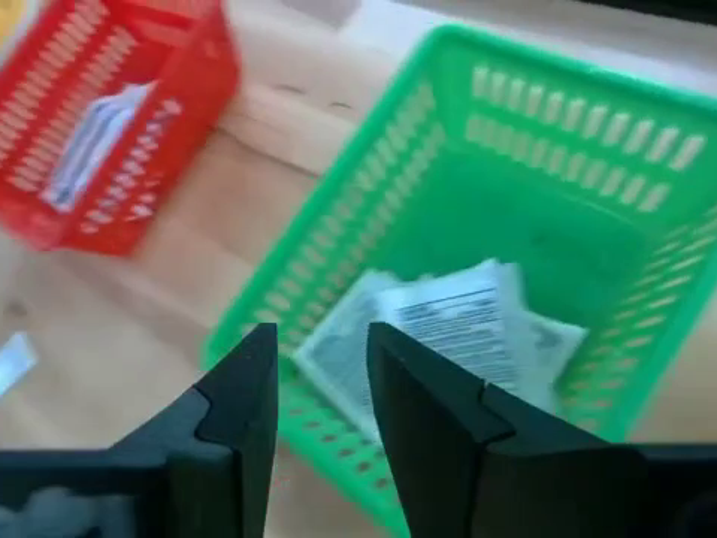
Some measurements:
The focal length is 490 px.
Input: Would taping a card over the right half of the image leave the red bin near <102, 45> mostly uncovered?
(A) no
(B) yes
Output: B
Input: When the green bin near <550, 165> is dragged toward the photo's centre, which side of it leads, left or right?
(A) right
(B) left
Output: B
